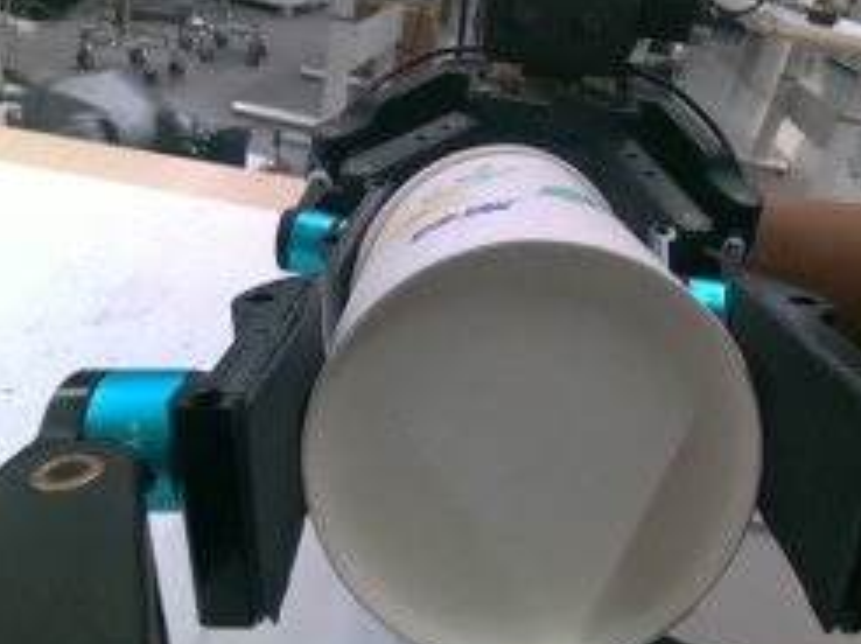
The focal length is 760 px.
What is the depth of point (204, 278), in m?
0.407
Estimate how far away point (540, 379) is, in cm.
8.2
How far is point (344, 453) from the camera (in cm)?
8.5
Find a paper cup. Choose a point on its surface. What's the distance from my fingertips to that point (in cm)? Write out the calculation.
Where the fingertips would meet: at (519, 375), depth ≈ 11.4 cm
Paper cup: at (530, 463), depth ≈ 8.5 cm
Ahead = object depth - fingertip depth = 8.5 - 11.4 = -2.9 cm
Right of the fingertips ≈ -0.1 cm
Down from the fingertips ≈ 0.8 cm
Distance = sqrt(ahead^2 + right^2 + down^2) = sqrt((-2.9)^2 + (-0.1)^2 + 0.8^2) = 3.0 cm
